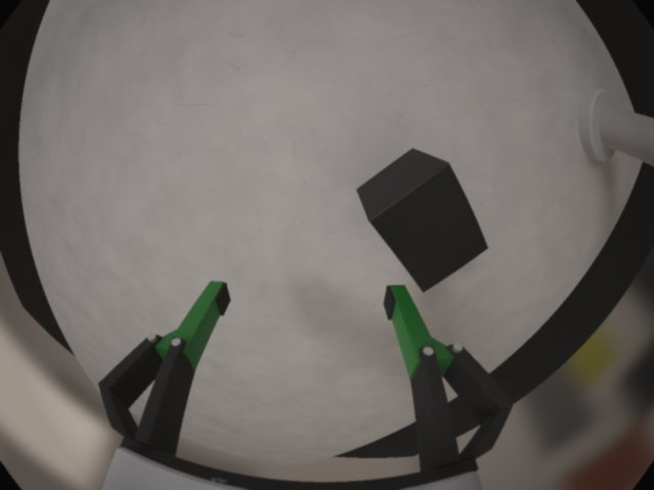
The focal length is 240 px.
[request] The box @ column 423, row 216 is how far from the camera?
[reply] approx. 13.1 centimetres
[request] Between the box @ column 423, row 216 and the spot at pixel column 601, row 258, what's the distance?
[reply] approx. 277.0 centimetres
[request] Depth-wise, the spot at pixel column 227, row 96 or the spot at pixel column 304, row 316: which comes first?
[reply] the spot at pixel column 227, row 96
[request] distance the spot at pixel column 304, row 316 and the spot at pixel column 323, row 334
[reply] approx. 3.6 centimetres
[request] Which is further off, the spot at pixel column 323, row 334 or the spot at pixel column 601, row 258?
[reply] the spot at pixel column 601, row 258
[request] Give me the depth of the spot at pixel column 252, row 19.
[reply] approx. 12.1 centimetres
